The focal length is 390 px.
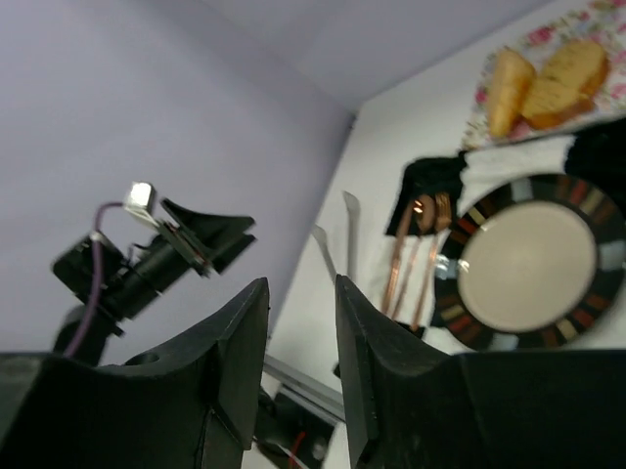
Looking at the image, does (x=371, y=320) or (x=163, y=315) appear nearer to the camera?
(x=371, y=320)

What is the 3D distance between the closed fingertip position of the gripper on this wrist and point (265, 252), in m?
0.808

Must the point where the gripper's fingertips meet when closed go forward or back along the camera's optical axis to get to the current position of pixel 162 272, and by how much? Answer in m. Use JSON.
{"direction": "forward", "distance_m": 0.348}

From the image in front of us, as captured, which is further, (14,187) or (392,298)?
(14,187)

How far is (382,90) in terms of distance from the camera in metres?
0.976

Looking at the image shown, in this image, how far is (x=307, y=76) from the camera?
103.8 centimetres

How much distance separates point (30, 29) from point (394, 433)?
0.975 m

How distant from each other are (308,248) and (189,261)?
435 mm

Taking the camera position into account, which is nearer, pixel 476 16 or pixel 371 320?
pixel 371 320

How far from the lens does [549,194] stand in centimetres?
43.9

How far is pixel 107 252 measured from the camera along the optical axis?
1.555 ft

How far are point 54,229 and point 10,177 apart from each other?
0.116 m

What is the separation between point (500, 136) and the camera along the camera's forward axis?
57.5 centimetres

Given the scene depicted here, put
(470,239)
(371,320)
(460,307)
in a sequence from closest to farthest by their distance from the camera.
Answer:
1. (371,320)
2. (460,307)
3. (470,239)

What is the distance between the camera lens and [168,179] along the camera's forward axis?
2.777ft

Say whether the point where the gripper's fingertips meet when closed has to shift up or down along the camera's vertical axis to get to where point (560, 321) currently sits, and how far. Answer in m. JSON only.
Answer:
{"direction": "down", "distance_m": 0.063}

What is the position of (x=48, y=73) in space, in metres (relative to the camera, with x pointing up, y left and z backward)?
(0.318, 0.518, -0.743)

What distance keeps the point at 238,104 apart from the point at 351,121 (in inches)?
13.28

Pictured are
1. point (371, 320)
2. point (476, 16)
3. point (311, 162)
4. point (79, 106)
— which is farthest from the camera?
point (311, 162)

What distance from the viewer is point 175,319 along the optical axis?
834mm

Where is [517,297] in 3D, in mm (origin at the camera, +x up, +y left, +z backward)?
(-67, -225, -427)

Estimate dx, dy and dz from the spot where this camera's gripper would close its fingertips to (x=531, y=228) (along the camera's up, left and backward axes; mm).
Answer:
(30, -258, -299)

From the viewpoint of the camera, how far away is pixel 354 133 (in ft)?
3.287

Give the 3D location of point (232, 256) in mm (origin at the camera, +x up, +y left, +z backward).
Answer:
(-29, 124, -582)

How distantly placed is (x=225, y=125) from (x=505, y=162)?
2.102 feet

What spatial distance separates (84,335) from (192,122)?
1.881ft

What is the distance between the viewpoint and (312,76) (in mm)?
1032
